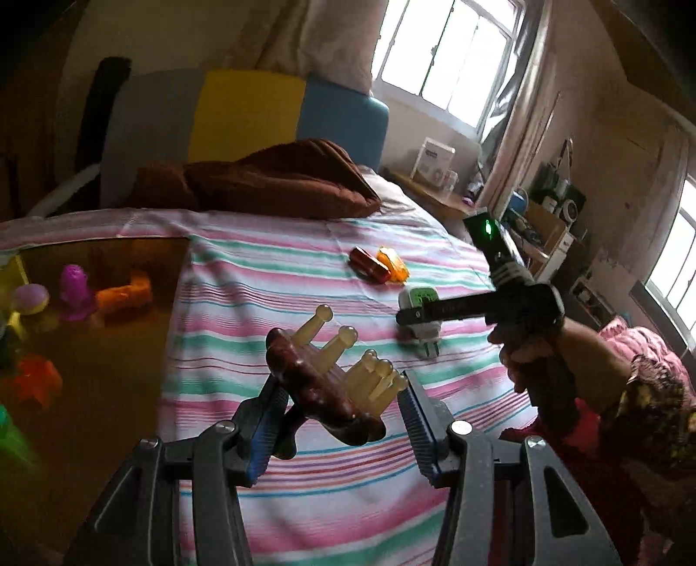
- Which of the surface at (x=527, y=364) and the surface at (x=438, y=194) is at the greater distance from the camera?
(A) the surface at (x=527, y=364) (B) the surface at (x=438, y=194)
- B
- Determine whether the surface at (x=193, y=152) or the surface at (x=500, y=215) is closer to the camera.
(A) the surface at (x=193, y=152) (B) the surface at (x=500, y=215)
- A
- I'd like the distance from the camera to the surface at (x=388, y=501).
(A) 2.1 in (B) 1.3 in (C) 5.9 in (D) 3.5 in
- C
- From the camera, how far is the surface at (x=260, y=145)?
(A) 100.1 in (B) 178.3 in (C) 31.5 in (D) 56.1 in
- C
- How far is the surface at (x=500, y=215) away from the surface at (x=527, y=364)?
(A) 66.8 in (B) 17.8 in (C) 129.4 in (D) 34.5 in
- A
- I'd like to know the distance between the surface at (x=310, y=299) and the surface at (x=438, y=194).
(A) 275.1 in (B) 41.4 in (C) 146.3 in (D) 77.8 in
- B
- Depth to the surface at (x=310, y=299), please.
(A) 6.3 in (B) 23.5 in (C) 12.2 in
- C
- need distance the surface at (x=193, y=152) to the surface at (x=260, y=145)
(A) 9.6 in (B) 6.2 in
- A
